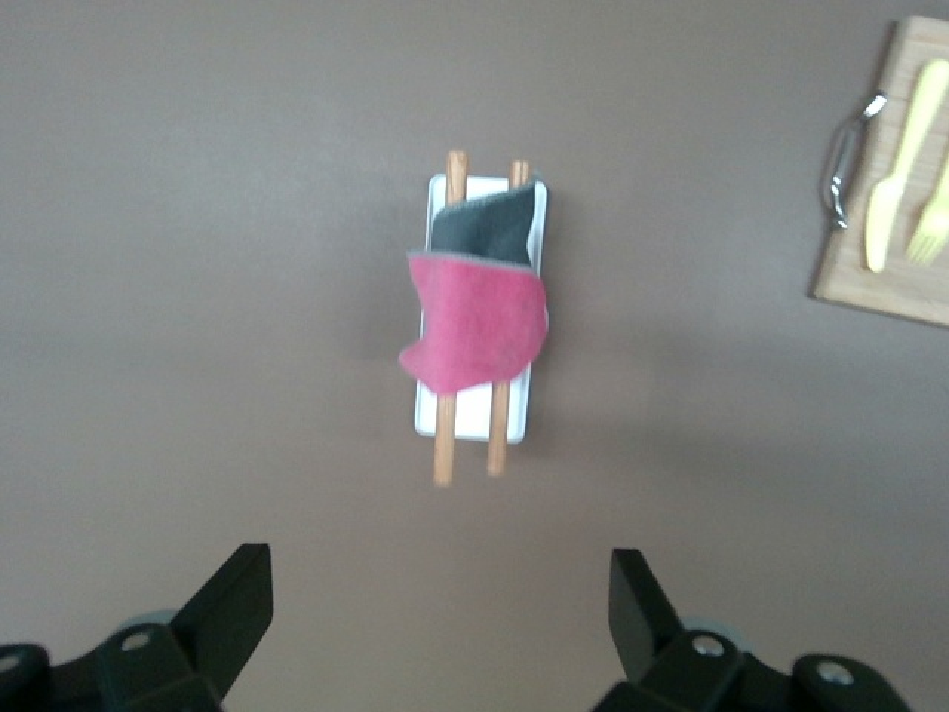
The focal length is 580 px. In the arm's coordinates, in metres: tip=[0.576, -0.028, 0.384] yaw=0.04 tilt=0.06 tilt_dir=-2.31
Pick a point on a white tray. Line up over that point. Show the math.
White tray: pixel (472, 408)
Spot straight below the gripper: (486, 373)
Error right in the image: about -0.013 m
Error up in the image: about -0.028 m
Image right, in the arm's axes = (cos(yaw), sin(yaw)) = (cos(0.04), sin(0.04)) = (0.999, 0.040)
Image up, in the arm's axes = (-sin(yaw), cos(yaw)) = (-0.040, 0.999)
Move = error right * image right + error up * image up = -0.013 * (0.999, 0.040) + (-0.028) * (-0.040, 0.999) = (-0.012, -0.028) m
Goal = tip + move = (0.576, -0.028) + (-0.012, -0.028) = (0.564, -0.056) m
Length of the move = sqrt((-0.012)^2 + (-0.028)^2) = 0.030 m
Already lined up (within 0.02 m)? 0.030 >= 0.02, so no
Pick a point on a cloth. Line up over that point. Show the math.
Cloth: pixel (482, 304)
Spot straight below the gripper: (486, 373)
Error right in the image: about 0.002 m
Error up in the image: about 0.069 m
Image right, in the arm's axes = (cos(yaw), sin(yaw)) = (cos(0.04), sin(0.04)) = (0.999, 0.040)
Image up, in the arm's axes = (-sin(yaw), cos(yaw)) = (-0.040, 0.999)
Move = error right * image right + error up * image up = 0.002 * (0.999, 0.040) + 0.069 * (-0.040, 0.999) = (-0.001, 0.069) m
Goal = tip + move = (0.576, -0.028) + (-0.001, 0.069) = (0.575, 0.041) m
Length of the move = sqrt((-0.001)^2 + 0.069^2) = 0.069 m
Already lined up (within 0.02 m)? 0.069 >= 0.02, so no
